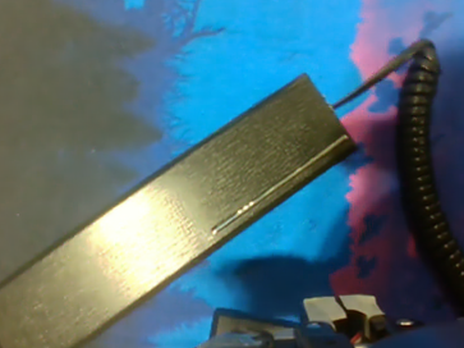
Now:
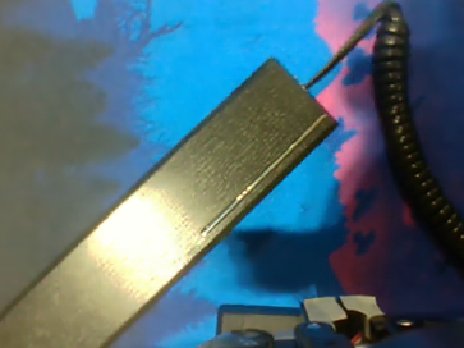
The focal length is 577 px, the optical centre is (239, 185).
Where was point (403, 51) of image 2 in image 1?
[431, 88]
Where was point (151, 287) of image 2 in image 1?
[156, 276]
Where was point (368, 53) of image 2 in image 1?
[397, 85]
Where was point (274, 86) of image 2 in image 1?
[302, 100]
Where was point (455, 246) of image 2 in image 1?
[455, 282]
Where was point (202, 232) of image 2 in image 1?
[213, 229]
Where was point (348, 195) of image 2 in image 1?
[357, 218]
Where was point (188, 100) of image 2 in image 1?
[217, 103]
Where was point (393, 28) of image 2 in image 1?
[425, 65]
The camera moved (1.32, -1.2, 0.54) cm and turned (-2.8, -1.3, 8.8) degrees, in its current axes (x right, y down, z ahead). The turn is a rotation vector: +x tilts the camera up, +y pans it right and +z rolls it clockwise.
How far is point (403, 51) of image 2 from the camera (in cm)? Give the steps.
Same point in image 1: (431, 88)
Lens distortion: small
With the camera's turn undone = (431, 88) rotated by (2.8, 1.3, -8.8) degrees = (428, 28)
Disparity in x = 428 - 403 = 25 px
Pixels from centre = 428 - 239 = 189 px
Depth = (focal length * move right - pixels from centre * move ahead) / disparity = (577 * 1.32 - 189 * 0.54) / 25 = (761.64 - 102.06) / 25 = 659.58 / 25 = 26.4 cm
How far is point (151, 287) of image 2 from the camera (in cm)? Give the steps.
Same point in image 1: (156, 276)
Lens distortion: small
With the camera's turn undone = (156, 276) rotated by (2.8, 1.3, -8.8) degrees = (182, 258)
Disparity in x = 182 - 151 = 31 px
Pixels from centre = 182 - 239 = -57 px
Depth = (focal length * move right - pixels from centre * move ahead) / disparity = (577 * 1.32 - (-57) * 0.54) / 31 = (761.64 - (-30.78)) / 31 = 792.42 / 31 = 25.6 cm
